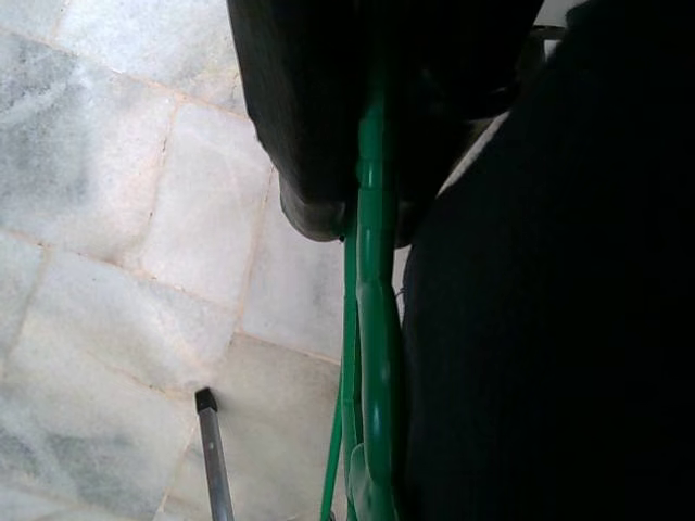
Compute the depth of the thin metal rod at pixel x=212, y=457 in camera coordinates.
0.551 m.
Estimate the camera's range to the surface at x=377, y=131.
0.062 m.
What depth does the camera see the surface at x=150, y=445 at?
0.603 m.
